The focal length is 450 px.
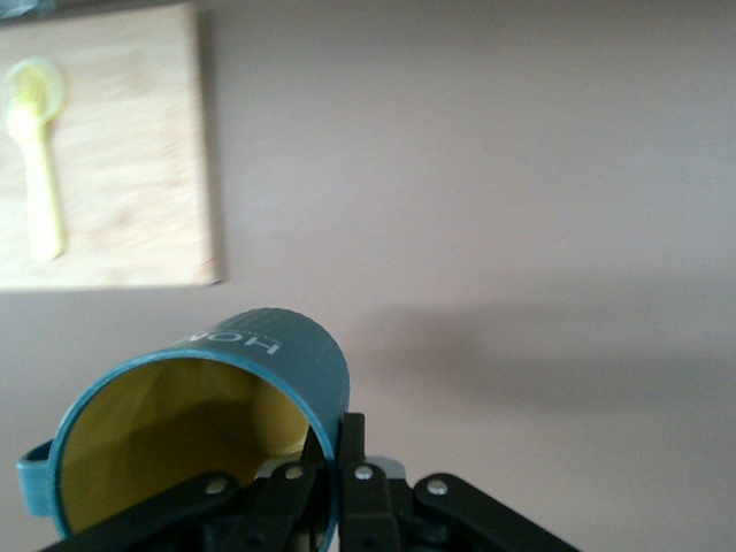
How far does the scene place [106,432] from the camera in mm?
148

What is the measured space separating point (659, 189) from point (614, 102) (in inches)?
2.90

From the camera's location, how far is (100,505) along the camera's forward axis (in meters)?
0.141

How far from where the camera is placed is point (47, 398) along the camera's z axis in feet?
1.485

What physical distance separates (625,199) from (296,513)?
1.116 ft

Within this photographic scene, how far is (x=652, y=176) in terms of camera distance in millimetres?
335

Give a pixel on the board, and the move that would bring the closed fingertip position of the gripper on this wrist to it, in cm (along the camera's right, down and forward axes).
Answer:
(128, 220), offset (-21.1, -11.2, 23.9)

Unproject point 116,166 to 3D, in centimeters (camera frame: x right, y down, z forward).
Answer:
(-23.0, -10.1, 40.0)

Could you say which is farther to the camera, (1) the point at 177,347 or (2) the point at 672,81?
(2) the point at 672,81

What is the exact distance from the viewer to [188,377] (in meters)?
0.198

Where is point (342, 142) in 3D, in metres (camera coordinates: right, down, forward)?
(-0.024, -0.114, 0.373)

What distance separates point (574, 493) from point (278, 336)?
13.19 inches

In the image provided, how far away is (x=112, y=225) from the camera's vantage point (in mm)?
407

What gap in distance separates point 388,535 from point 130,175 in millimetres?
407

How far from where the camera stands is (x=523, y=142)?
348mm

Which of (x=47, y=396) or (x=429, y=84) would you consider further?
(x=47, y=396)

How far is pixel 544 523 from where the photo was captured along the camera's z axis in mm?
377

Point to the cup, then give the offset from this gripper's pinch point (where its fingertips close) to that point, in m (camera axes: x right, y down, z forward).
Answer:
(248, 368), offset (-0.024, -0.034, -0.035)

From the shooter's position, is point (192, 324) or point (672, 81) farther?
point (192, 324)
